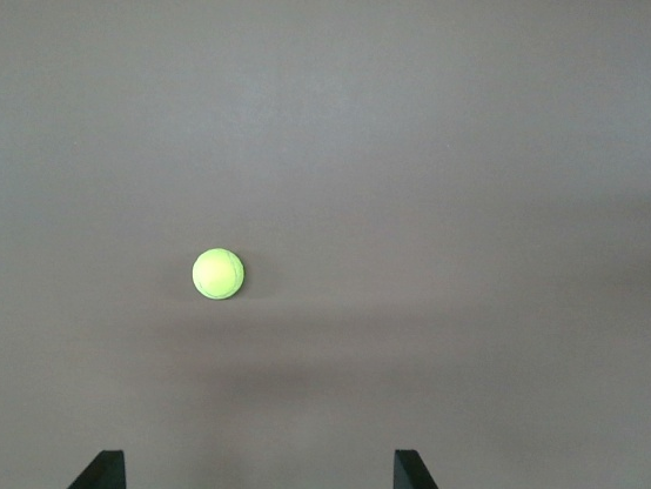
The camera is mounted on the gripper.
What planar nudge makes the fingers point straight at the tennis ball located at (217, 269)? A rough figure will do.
8 centimetres left / 5 centimetres up
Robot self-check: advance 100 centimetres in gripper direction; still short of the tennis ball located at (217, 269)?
no
